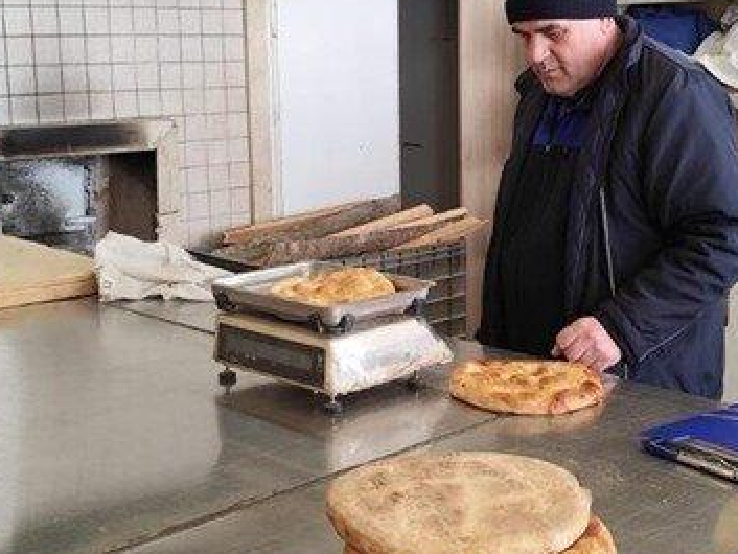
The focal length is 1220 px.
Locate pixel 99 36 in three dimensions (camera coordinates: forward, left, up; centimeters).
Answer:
(387, 84, 75)

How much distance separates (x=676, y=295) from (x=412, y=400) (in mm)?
632

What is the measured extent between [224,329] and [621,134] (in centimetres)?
87

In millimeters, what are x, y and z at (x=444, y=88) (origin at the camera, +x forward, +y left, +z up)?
(5208, -321, 799)

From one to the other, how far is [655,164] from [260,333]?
2.77 ft

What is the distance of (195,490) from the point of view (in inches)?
62.8

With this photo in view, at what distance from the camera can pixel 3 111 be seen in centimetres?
367

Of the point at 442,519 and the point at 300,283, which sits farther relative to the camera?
the point at 300,283

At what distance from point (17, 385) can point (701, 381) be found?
4.43ft

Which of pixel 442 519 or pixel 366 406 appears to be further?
pixel 366 406

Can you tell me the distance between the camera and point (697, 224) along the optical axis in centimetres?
231

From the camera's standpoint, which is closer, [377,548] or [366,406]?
[377,548]

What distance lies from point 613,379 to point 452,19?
3.26 meters

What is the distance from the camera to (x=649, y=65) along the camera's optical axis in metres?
2.35

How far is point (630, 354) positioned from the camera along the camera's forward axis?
2252mm

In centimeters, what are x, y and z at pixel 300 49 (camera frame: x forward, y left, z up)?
(440, 25, 81)

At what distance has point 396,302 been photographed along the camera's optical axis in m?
1.95

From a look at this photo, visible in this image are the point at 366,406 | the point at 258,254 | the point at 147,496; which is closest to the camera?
the point at 147,496

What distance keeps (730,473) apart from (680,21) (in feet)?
11.5

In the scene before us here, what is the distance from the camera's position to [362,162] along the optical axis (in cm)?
467

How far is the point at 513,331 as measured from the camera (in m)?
2.62

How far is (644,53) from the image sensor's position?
2.38 metres

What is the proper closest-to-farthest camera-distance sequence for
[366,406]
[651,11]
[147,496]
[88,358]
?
[147,496], [366,406], [88,358], [651,11]
